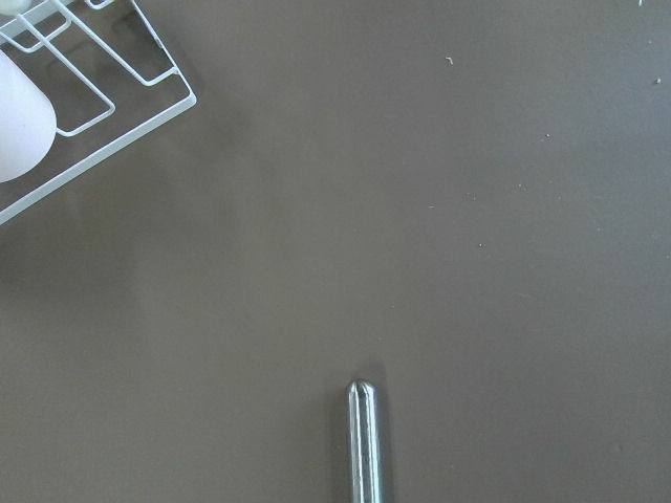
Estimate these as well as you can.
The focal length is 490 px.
the surface at (243,123) depth = 15.4in
distance camera to the surface at (168,106) = 15.3in
the surface at (202,127) range from camera = 15.3in
depth of the surface at (171,171) = 15.2in
distance from camera to the surface at (342,369) = 14.7in
camera depth of the surface at (289,332) = 14.7in
distance from camera to the surface at (194,95) = 15.3in
